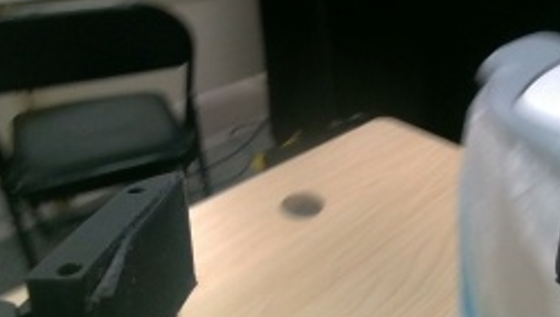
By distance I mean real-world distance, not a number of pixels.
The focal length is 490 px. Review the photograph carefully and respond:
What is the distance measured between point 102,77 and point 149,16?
6.89 inches

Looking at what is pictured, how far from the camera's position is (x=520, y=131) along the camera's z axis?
0.188 m

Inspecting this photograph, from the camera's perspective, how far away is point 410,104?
156.4 centimetres

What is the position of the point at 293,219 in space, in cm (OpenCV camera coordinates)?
(1.6, 6.8, 54.6)

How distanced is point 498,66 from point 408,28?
128.7 cm

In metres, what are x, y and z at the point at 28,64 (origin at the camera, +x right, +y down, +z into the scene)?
(-0.476, -0.179, 0.981)

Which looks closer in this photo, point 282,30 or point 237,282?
point 237,282

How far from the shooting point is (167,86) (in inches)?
70.95

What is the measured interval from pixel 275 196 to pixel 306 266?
12.4 centimetres

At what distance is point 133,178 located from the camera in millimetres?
1168

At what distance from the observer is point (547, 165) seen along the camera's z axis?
176 mm

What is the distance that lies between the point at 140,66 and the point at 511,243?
100.2cm

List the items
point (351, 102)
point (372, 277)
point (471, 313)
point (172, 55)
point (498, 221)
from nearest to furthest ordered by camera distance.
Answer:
point (498, 221) → point (471, 313) → point (372, 277) → point (172, 55) → point (351, 102)

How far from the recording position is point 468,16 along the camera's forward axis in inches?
50.66

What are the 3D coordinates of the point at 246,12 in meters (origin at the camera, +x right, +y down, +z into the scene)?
(-0.124, -0.558, 1.900)

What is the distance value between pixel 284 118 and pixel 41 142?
2.766 feet

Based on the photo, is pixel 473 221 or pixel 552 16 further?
pixel 552 16

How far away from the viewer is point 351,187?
596 mm

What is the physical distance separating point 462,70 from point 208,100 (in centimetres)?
103.1

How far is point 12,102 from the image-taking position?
56.79 inches

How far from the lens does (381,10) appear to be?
150.2cm

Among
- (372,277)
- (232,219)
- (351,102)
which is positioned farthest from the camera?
(351,102)

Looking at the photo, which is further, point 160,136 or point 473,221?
point 160,136
